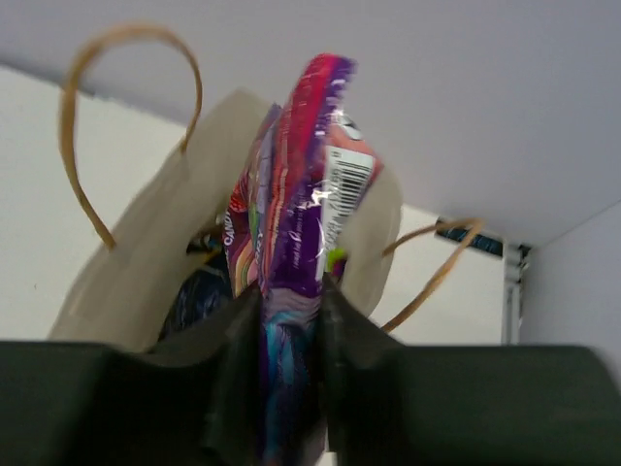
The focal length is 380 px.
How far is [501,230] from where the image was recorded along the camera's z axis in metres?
0.575

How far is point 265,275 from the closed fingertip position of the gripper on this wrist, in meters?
0.029

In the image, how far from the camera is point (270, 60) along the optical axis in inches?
17.45

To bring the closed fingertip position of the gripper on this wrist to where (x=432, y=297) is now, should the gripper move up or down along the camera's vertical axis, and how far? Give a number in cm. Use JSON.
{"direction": "down", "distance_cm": 6.3}

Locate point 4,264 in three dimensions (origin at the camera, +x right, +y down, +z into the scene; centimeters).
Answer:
(-36.4, 3.0, 44.6)

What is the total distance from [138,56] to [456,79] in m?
0.403

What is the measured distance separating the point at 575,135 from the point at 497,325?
0.256m

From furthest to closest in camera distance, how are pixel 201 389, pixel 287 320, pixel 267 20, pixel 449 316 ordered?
pixel 449 316, pixel 267 20, pixel 287 320, pixel 201 389

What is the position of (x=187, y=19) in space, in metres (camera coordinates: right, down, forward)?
(-0.140, -0.248, 0.427)

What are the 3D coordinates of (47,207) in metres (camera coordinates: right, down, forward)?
(-0.340, -0.041, 0.484)

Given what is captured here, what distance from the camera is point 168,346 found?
0.077m

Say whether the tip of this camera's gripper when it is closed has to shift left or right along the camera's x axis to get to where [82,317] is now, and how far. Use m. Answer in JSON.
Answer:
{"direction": "left", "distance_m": 0.255}

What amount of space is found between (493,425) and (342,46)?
0.430 m

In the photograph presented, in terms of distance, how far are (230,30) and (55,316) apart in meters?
0.381

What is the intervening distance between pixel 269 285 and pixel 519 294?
548mm

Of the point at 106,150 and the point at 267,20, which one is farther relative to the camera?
the point at 106,150

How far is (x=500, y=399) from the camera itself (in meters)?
0.031

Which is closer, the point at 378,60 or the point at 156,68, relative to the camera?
the point at 378,60

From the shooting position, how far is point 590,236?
495 millimetres

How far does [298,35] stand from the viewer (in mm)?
404

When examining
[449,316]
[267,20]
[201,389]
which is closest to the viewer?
[201,389]

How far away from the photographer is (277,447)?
0.115 metres

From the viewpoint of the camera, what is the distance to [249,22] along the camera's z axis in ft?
1.339

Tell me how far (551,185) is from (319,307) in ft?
1.559

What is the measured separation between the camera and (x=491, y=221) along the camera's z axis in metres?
0.565

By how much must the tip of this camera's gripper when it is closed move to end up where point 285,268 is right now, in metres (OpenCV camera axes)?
(-0.002, -0.007, -0.031)

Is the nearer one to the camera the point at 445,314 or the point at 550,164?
the point at 550,164
